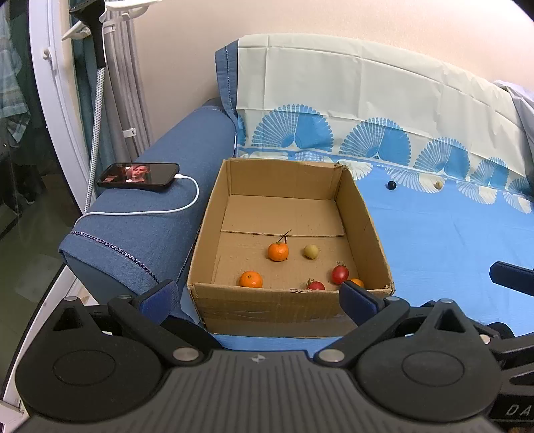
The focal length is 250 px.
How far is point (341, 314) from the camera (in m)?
0.329
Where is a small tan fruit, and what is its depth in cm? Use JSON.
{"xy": [439, 184], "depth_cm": 69.9}
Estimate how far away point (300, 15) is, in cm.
65.9
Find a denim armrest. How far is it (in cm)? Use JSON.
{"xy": [150, 220], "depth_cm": 37.0}
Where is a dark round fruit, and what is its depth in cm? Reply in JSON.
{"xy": [391, 185], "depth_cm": 68.2}
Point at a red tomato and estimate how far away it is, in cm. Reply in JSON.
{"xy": [339, 274], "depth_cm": 41.0}
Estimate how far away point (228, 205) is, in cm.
58.0
